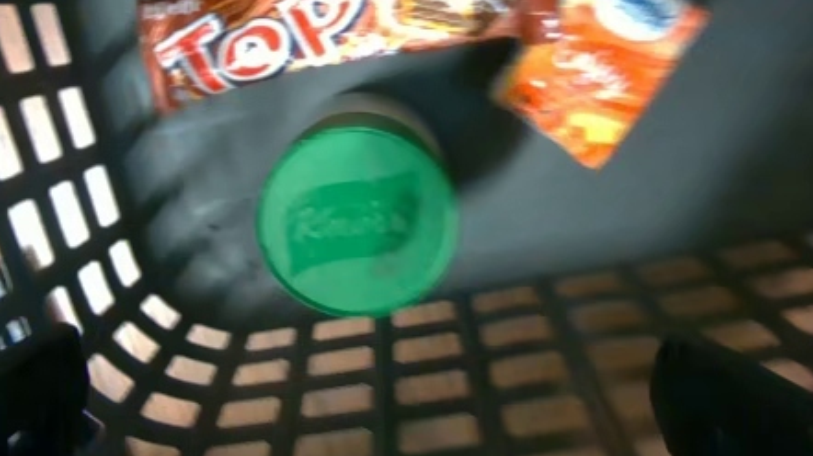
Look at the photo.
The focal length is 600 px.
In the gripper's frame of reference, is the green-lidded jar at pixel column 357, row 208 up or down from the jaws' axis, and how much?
2.9 centimeters down

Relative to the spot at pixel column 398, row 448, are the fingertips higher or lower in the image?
higher

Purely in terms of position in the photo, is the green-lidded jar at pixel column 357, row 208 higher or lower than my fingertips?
higher

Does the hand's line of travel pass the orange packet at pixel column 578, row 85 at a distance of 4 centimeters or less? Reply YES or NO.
NO

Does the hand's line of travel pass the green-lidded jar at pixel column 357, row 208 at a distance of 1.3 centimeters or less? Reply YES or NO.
NO

